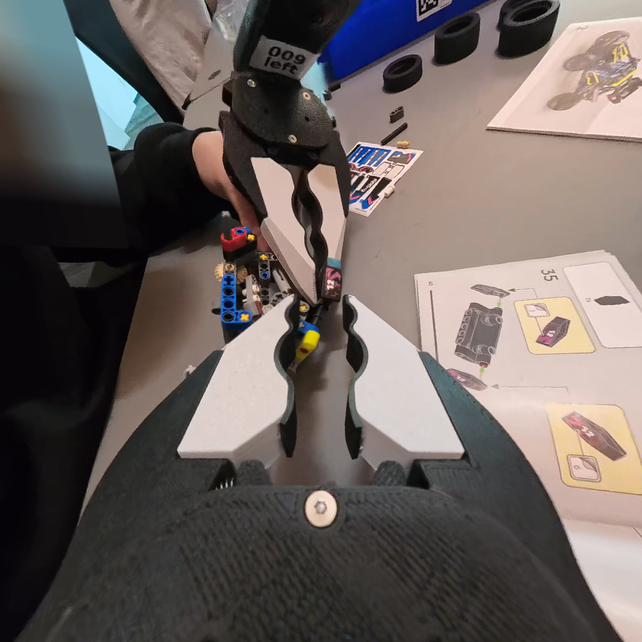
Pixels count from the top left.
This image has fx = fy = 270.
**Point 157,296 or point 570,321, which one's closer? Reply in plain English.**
In the comparison between point 570,321 and point 157,296, the closer to the camera is point 570,321.

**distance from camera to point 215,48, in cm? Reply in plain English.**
The scene depth at point 215,48 is 71.7cm.

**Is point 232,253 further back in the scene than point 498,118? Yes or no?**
no

